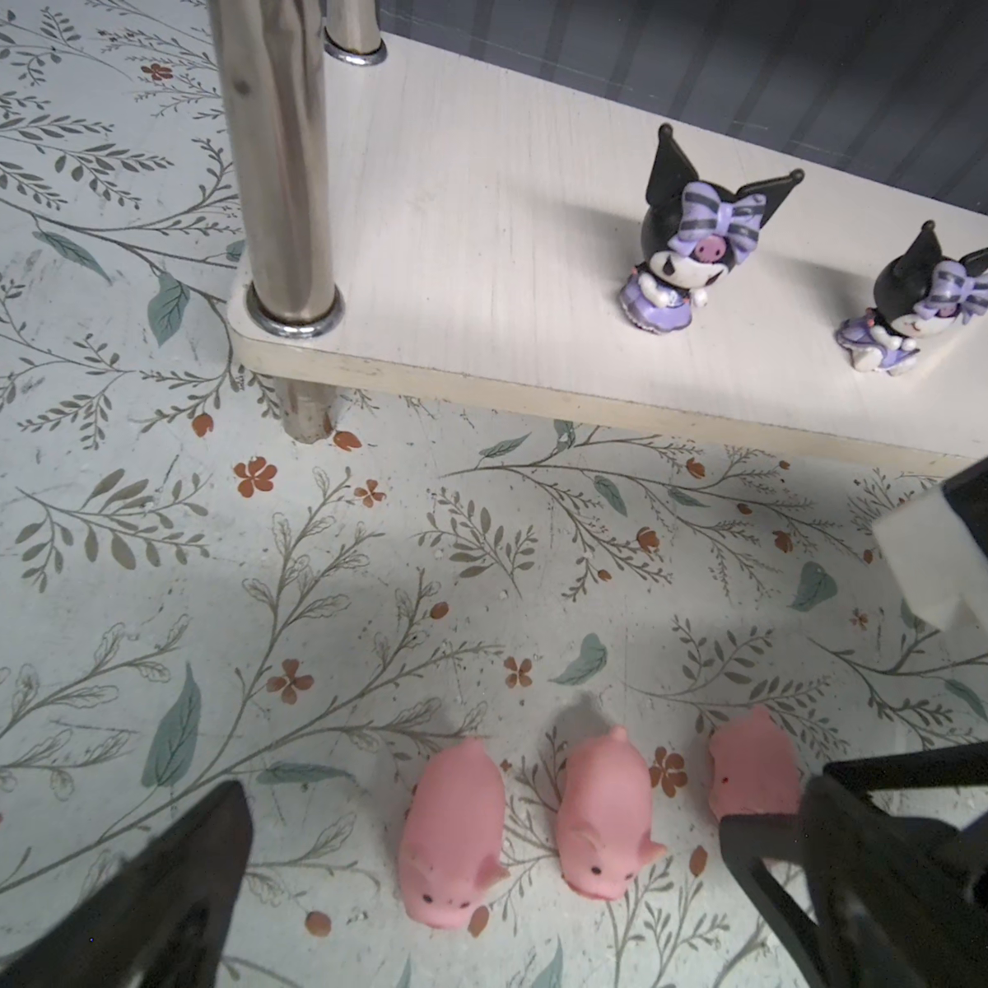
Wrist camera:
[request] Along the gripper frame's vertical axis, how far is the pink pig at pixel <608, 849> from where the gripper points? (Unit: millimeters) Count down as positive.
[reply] 85
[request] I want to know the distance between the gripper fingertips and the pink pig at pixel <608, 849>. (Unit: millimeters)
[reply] 101
